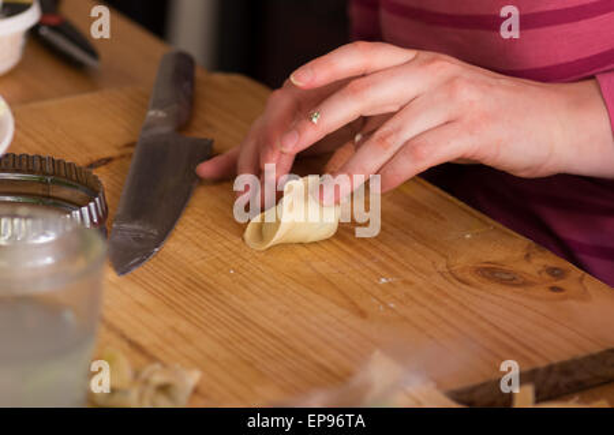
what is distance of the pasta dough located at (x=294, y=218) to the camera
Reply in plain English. The range from the camera to the pasta dough located at (x=294, y=218) is 1136 millimetres.
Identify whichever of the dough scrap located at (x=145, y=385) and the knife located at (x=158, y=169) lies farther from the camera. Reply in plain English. Seen from the camera, of the dough scrap located at (x=145, y=385) and the knife located at (x=158, y=169) the further one is the knife.
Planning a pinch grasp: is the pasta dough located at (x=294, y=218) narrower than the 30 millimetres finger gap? no
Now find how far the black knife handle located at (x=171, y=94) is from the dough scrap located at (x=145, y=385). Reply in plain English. The vector from the dough scrap located at (x=145, y=385) to the black knife handle located at (x=171, y=94) has a length of 438 millimetres.
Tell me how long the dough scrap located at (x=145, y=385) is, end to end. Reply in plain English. Tip to tip, the dough scrap located at (x=145, y=385) measures about 69 millimetres.
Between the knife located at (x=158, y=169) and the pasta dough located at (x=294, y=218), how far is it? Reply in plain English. The real-world distance between the pasta dough located at (x=294, y=218) and the knife located at (x=158, y=169) is approximately 156 millimetres.
